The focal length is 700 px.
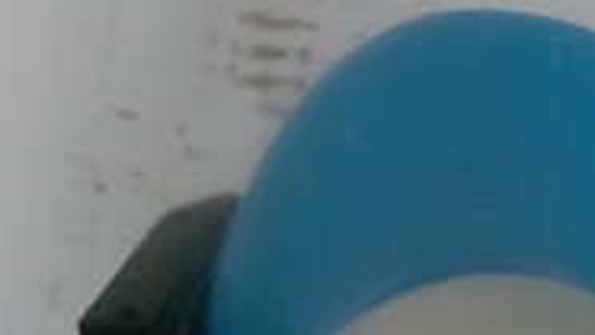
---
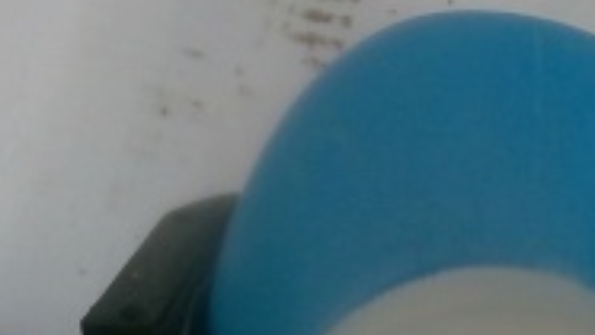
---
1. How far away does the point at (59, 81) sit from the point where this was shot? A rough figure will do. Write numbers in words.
thirty-five centimetres
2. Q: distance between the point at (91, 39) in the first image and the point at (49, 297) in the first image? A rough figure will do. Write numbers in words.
eleven centimetres
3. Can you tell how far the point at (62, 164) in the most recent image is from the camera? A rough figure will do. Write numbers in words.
thirty-six centimetres
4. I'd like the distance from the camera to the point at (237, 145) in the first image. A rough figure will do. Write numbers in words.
twenty-seven centimetres
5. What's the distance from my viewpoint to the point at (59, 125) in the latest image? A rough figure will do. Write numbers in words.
thirty-five centimetres
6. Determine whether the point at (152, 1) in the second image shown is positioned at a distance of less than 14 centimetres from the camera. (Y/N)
N
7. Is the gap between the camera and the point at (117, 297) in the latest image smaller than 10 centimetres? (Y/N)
Y
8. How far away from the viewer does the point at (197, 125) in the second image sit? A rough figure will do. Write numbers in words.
thirty-four centimetres
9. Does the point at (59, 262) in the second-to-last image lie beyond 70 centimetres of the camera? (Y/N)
N
